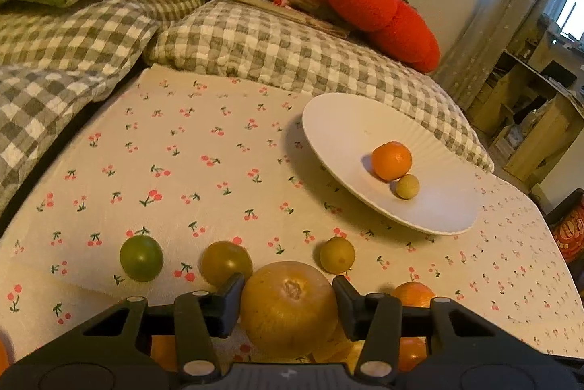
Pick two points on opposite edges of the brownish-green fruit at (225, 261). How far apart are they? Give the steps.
Physical size ≈ 3.2 cm
Opposite edges: (199, 271), (248, 254)
Size in the image = sqrt((248 - 199)^2 + (271 - 254)^2) = 52 px
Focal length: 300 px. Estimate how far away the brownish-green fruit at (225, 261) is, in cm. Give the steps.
Depth = focal length * physical size / size in the image = 300 * 3.2 / 52 = 18.5 cm
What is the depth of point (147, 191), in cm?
21.3
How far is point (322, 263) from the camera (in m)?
0.214
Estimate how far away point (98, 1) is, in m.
0.280
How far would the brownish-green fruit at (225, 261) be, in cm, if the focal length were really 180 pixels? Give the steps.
Depth = focal length * physical size / size in the image = 180 * 3.2 / 52 = 11.1 cm
